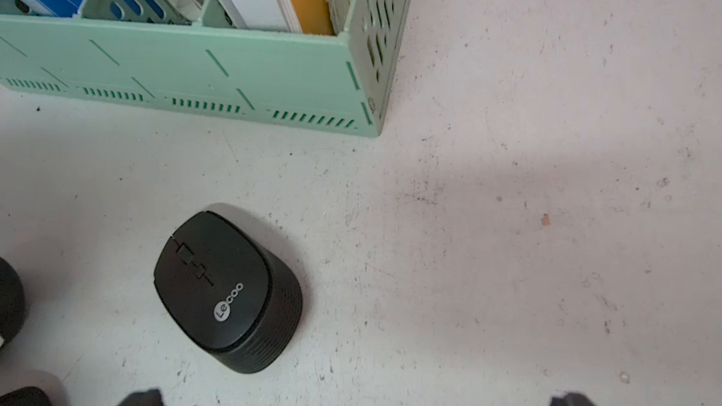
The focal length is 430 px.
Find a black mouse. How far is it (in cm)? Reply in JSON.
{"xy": [227, 290], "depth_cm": 23.0}
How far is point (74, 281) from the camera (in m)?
0.287
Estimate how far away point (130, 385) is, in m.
0.255
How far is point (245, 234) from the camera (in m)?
0.249
